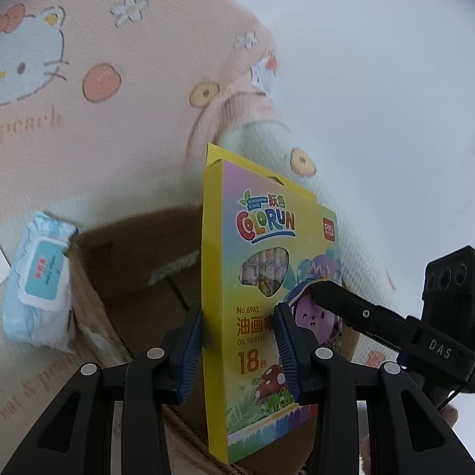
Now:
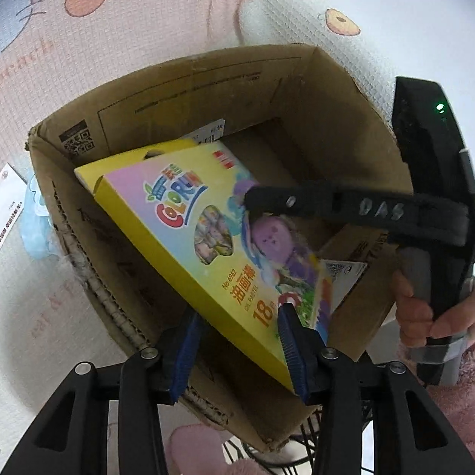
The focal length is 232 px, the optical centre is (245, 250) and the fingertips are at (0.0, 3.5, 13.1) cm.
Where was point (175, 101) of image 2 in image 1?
[173, 237]
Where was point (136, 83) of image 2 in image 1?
[152, 220]
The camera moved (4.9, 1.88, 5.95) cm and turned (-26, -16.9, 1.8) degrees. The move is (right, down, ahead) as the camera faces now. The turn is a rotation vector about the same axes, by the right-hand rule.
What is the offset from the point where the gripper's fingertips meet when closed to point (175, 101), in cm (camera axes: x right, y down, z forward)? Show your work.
Same point in image 1: (173, 237)
Lens distortion: too large to triangulate
Depth ≈ 15.4 cm
Right of the camera ≈ -5.7 cm
Down from the camera ≈ -12.1 cm
Offset = (right, down, depth) - fingertips = (-5.7, -12.1, 15.4) - (0.0, 3.5, 13.1) = (-5.7, -15.6, 2.3) cm
Is that point where the fingertips would close? no
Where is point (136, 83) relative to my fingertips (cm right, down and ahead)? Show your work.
Same point in image 1: (152, 220)
Lens distortion: too large to triangulate
Depth ≈ 11.2 cm
Right of the camera ≈ -7.3 cm
Down from the camera ≈ -11.2 cm
Offset = (right, down, depth) - fingertips = (-7.3, -11.2, 11.2) - (0.0, 3.5, 13.1) = (-7.3, -14.7, -1.9) cm
Is that point where the fingertips would close? no
